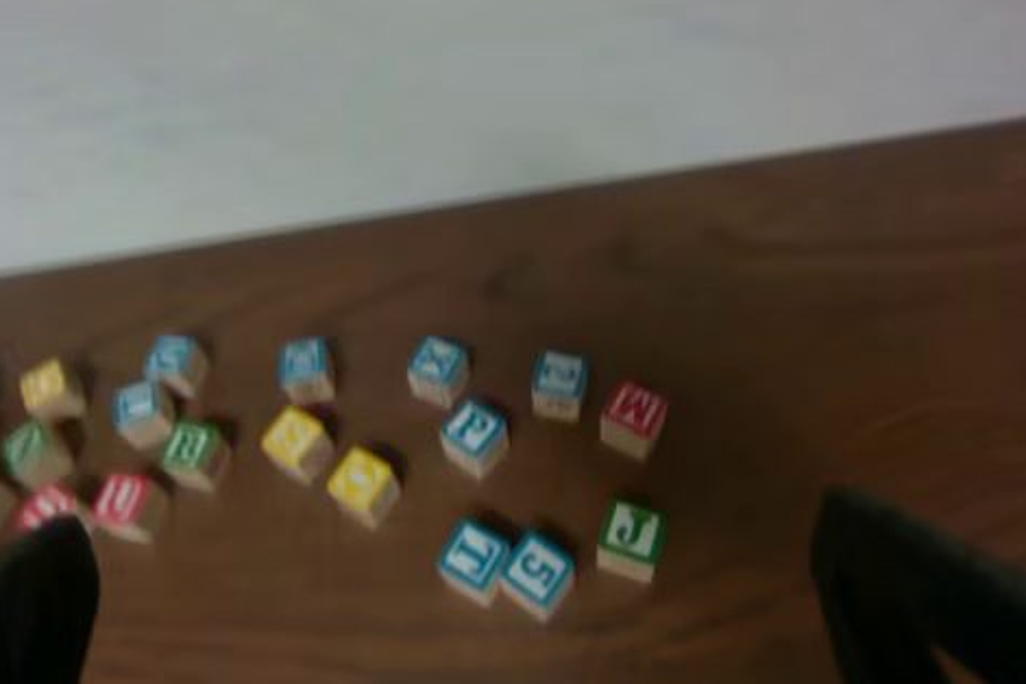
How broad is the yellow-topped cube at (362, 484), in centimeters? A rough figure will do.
4 cm.
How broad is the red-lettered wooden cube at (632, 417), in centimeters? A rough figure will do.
3 cm.
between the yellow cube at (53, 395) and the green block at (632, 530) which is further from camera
The yellow cube.
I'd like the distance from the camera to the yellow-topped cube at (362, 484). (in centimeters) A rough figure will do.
42 cm.
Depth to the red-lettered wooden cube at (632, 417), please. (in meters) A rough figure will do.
0.41 m.
